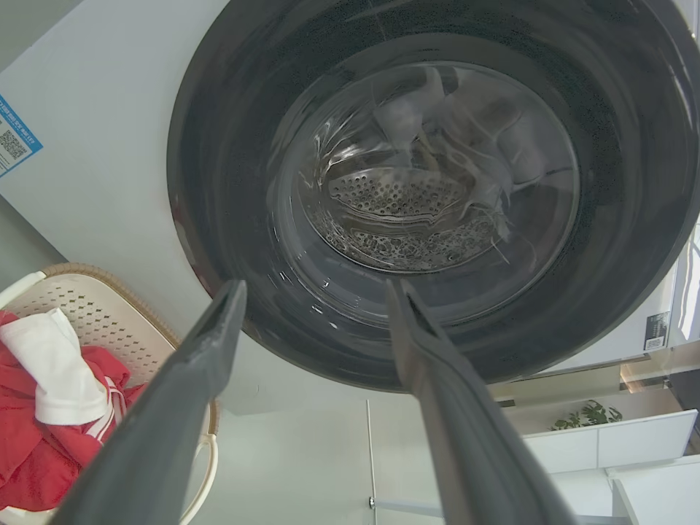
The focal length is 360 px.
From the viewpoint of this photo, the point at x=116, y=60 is 321 mm away.
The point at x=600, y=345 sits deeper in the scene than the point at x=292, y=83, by 148 mm.
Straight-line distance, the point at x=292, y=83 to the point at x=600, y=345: 470 mm.
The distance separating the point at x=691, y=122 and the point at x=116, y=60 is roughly 486 mm.
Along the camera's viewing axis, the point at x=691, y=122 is 278 mm out.
